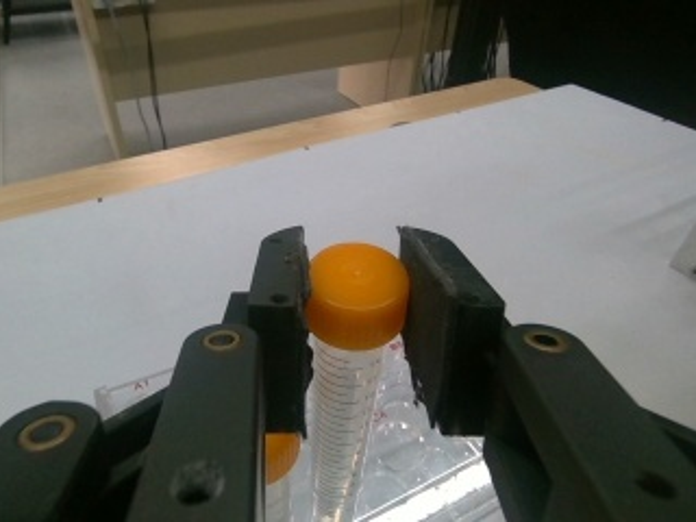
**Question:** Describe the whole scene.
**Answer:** A black two-fingered gripper is positioned around the orange cap of a clear tube with markings along its side. Another orange cap and some clear plastic labware are below it, on a white surface with a wooden edge. Behind the table there is a pale wooden piece of furniture, with dark cables hanging nearby.

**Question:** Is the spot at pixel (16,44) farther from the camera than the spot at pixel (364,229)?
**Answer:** yes

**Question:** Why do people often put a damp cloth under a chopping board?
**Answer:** It keeps the board from sliding around while they cut.

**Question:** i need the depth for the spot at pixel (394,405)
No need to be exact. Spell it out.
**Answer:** twenty-four centimetres

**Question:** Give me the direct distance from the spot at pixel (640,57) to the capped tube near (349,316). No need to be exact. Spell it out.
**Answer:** one hundred thirty-five centimetres

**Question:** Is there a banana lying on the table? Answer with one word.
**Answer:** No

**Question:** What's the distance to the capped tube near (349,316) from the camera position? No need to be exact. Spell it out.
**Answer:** ten centimetres

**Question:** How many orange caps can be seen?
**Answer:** Two orange caps

